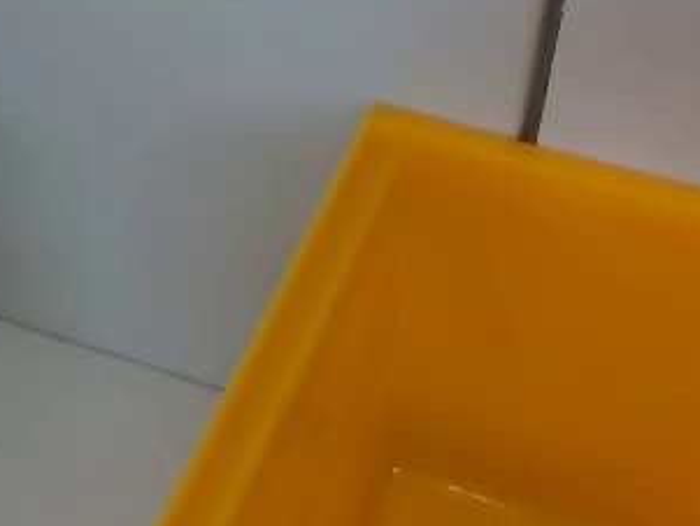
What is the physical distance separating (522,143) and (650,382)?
0.067 metres

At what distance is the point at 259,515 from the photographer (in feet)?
0.892

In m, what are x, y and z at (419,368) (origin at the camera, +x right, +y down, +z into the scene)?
(0.018, 0.027, 0.360)

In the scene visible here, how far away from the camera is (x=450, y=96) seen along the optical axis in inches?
12.22

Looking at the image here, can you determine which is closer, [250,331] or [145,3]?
[145,3]

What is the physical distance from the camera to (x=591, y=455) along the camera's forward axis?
36.2 cm

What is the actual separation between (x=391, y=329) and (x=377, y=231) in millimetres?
45

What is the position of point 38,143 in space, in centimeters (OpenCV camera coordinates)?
(-8.1, -3.1, 36.4)

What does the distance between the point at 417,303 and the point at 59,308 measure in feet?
0.397

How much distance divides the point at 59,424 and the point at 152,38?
0.413 ft

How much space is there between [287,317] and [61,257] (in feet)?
0.428

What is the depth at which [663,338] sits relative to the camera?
1.071 feet

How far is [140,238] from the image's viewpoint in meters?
0.377

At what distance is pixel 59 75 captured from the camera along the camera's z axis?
0.344 meters

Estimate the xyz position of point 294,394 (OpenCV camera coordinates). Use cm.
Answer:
(-1.1, 2.6, 27.5)

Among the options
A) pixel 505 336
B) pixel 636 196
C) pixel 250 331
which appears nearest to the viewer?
pixel 636 196

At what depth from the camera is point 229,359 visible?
399 millimetres

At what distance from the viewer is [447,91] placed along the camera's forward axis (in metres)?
0.309

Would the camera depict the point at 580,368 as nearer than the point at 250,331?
Yes

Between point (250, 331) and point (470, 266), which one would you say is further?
point (250, 331)

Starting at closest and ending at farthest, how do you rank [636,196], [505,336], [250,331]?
1. [636,196]
2. [505,336]
3. [250,331]

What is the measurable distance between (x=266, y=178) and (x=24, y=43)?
68mm

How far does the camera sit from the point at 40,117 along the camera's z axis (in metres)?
0.356
